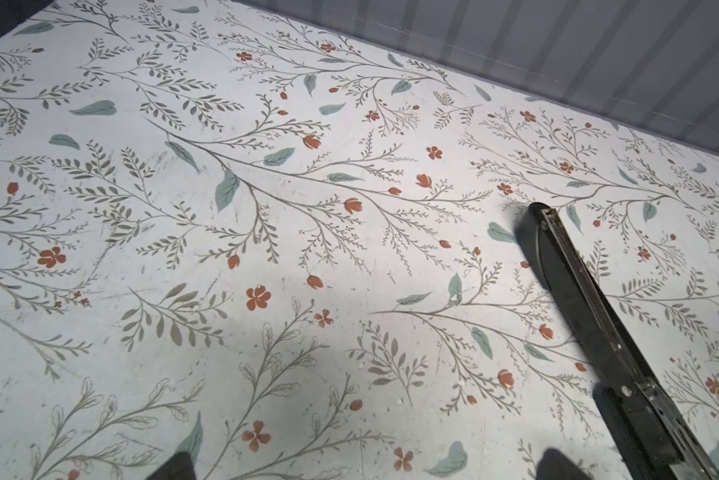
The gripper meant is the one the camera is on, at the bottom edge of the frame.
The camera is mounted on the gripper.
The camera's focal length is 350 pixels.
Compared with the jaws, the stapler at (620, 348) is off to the right.
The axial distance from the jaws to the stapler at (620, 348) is 121 mm.
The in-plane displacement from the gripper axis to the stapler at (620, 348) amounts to 171 mm right and 57 mm down.
